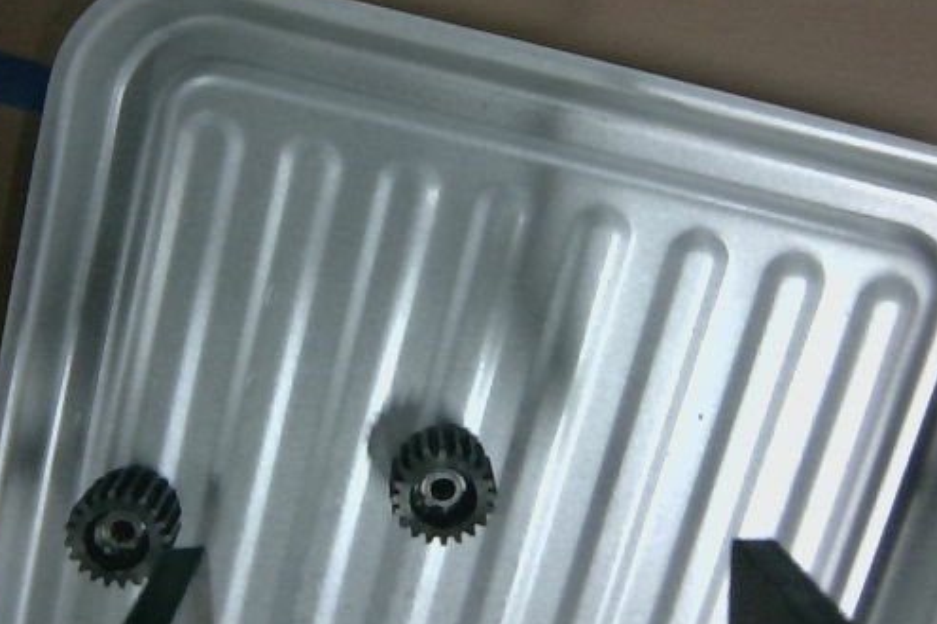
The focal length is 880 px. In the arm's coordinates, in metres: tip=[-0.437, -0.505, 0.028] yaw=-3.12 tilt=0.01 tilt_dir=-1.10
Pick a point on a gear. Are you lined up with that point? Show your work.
Gear: pixel (443, 485)
Spot straight below the gripper: (459, 530)
Offset right in the image ≈ -0.003 m
Offset up in the image ≈ 0.007 m
Image right, in the arm's axes = (cos(yaw), sin(yaw)) = (cos(-3.12), sin(-3.12)) = (-1.000, -0.022)
Image up, in the arm's axes = (-sin(yaw), cos(yaw)) = (0.022, -1.000)
Move = offset right × image right + offset up × image up = -0.003 × (-1.000, -0.022) + 0.007 × (0.022, -1.000) = (0.003, -0.007) m
Goal = tip + move = (-0.437, -0.505) + (0.003, -0.007) = (-0.434, -0.512) m
Distance to move = √(0.003² + (-0.007)²) = 0.008 m
Lined up (within 0.02 m)? 0.008 < 0.02, so yes
